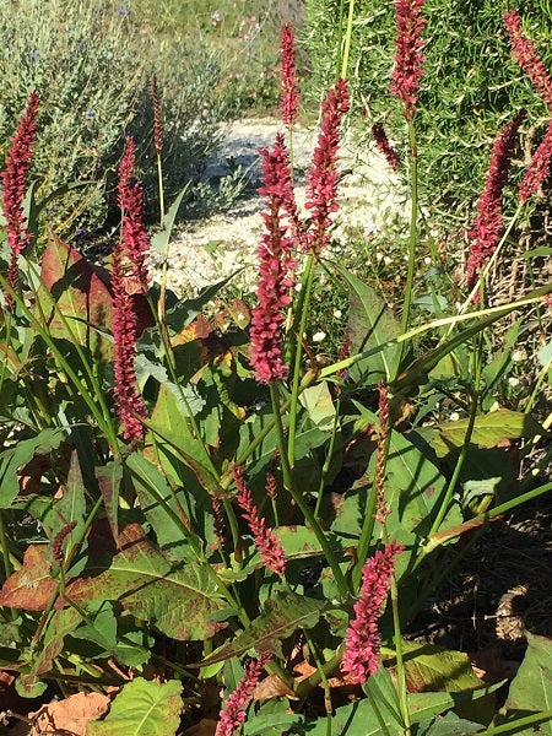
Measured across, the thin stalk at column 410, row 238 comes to 0.3 cm.
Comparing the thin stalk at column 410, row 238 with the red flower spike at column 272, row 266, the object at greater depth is the thin stalk.
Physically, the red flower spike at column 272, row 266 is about 9.5 cm in length.
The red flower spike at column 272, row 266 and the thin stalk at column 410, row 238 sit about 12.2 cm from each other.
